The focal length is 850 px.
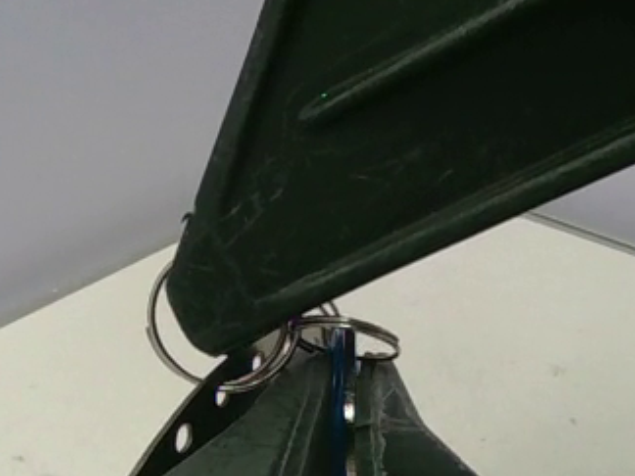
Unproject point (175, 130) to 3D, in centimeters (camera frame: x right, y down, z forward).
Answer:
(-13.5, -10.3, 83.5)

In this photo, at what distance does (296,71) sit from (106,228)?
0.726m

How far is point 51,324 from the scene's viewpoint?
2.355ft

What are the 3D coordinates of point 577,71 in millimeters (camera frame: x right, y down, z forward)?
(33, -21, 106)

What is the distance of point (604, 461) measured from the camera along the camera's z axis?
0.521 m

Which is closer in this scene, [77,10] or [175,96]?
[77,10]

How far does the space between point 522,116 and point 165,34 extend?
0.720m

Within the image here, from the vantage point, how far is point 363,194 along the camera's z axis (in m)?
0.115

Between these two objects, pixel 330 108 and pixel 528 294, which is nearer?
pixel 330 108

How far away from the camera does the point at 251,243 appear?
120 millimetres

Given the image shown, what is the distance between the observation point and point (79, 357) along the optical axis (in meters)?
0.672

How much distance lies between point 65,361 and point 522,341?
354mm

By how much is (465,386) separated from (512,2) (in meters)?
0.518

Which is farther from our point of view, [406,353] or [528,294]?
[528,294]

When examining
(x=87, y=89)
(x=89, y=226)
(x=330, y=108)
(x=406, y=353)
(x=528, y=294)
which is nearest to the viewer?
(x=330, y=108)

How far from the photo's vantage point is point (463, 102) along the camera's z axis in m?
0.111

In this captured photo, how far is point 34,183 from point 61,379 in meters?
0.188

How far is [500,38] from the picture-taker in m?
0.108

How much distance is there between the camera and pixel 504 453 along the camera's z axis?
0.536 meters

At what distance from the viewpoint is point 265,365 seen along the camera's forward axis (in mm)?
131

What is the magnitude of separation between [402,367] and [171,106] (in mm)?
356

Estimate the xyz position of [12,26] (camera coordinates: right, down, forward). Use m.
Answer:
(-0.238, -0.166, 0.690)

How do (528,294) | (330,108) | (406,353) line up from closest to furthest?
(330,108) < (406,353) < (528,294)
